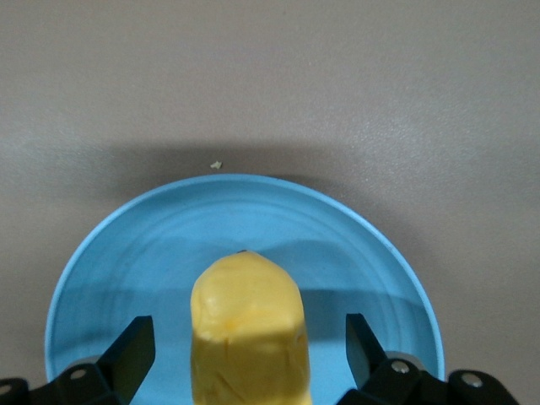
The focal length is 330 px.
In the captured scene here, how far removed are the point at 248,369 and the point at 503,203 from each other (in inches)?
5.78

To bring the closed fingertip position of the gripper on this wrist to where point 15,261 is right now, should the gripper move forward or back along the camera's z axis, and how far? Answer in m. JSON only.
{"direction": "forward", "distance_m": 0.025}

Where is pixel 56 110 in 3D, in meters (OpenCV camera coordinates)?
(-0.117, -0.050, 0.175)

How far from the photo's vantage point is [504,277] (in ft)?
0.552

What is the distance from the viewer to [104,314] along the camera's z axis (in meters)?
0.179

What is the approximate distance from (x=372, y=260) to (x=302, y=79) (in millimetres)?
97

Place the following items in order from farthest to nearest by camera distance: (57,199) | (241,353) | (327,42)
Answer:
1. (57,199)
2. (327,42)
3. (241,353)

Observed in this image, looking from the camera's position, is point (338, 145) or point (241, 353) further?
point (338, 145)

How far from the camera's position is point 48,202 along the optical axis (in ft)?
0.599

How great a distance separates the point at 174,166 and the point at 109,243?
51 mm

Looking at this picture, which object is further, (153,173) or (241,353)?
(153,173)

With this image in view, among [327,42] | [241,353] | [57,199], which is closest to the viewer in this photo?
[241,353]

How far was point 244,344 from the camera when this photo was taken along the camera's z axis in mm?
131

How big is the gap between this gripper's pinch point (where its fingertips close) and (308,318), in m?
0.033

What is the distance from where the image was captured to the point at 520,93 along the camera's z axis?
0.512ft

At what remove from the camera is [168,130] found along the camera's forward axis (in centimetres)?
17.2

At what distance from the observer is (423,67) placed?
158mm

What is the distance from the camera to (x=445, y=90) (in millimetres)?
159

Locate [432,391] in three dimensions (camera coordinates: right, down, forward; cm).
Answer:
(4.9, 5.8, 9.9)

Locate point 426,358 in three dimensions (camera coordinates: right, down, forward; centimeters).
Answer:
(7.6, 7.6, 15.9)

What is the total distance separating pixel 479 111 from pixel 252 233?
5.04 inches

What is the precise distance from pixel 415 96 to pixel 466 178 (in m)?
0.049

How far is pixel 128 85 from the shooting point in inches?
6.70

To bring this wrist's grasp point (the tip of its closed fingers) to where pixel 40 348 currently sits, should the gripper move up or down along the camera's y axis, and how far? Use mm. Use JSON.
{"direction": "down", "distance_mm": 28}

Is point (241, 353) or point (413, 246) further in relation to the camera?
point (413, 246)

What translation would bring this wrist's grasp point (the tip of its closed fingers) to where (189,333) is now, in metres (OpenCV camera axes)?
(-0.036, 0.013, 0.019)
